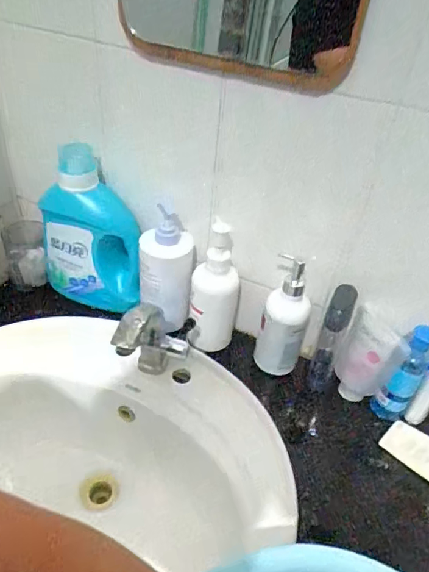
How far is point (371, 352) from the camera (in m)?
0.63
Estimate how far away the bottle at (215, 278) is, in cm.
68.0
